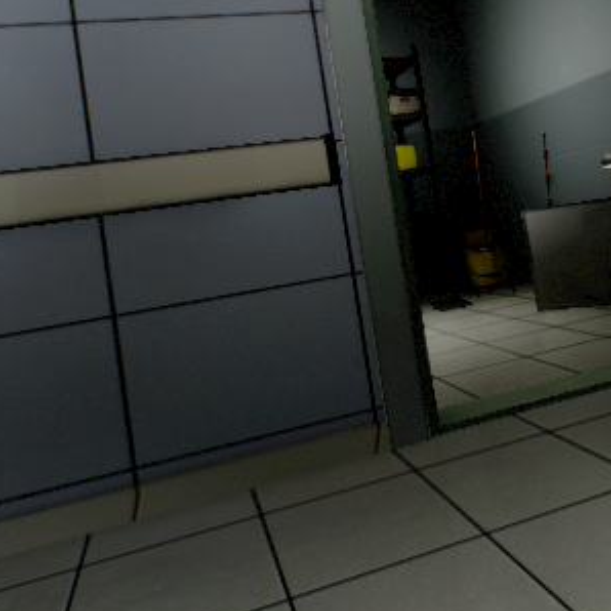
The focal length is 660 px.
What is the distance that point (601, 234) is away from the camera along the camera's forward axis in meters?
3.72

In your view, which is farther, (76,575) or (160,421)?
(160,421)

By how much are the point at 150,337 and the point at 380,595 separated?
111 centimetres

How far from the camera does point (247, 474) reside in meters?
2.38

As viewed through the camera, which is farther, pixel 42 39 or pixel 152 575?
pixel 42 39

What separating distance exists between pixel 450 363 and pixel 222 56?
6.73 feet

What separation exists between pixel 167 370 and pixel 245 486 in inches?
18.5

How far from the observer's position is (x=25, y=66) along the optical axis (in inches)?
84.1

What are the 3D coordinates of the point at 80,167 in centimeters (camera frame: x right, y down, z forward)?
(-71, -46, 214)

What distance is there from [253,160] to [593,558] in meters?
1.52

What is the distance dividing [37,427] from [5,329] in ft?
1.06

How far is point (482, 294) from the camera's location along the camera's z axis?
5.84m

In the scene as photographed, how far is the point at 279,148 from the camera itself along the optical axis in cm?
226

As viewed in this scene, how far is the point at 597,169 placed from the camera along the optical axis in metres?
4.61

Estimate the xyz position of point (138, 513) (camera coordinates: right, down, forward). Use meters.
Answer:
(-0.51, 0.62, 2.32)

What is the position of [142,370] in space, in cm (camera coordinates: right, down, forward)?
(-52, 18, 230)

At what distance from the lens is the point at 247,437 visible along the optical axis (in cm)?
239

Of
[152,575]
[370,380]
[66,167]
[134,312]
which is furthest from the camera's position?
[370,380]

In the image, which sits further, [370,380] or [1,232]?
[370,380]

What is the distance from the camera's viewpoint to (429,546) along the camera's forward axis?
175 centimetres

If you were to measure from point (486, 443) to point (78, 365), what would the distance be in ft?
4.51

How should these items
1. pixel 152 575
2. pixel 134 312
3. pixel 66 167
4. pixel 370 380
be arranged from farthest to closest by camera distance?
pixel 370 380
pixel 134 312
pixel 66 167
pixel 152 575

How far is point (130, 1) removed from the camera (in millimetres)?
2169
